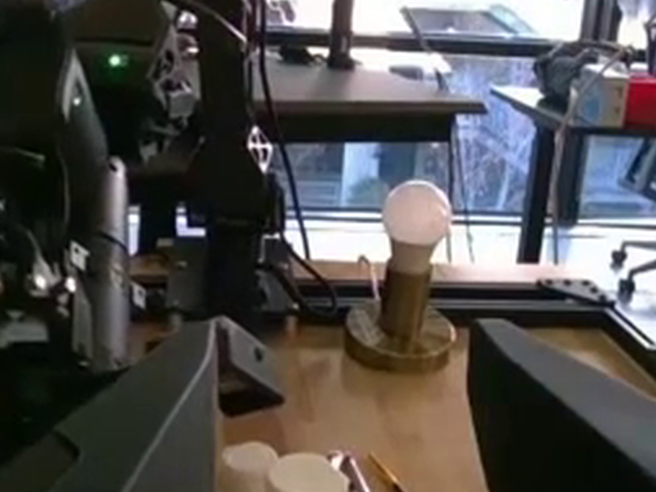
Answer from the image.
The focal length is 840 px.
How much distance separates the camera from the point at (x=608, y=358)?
Around 0.78m.

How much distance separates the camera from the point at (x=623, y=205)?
Around 3.63m.

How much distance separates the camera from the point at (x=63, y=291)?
Around 0.32m.

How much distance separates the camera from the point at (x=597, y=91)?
Around 2.44m.

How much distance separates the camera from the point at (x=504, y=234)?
Around 3.42m.

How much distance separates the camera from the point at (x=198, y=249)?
Around 0.89m.

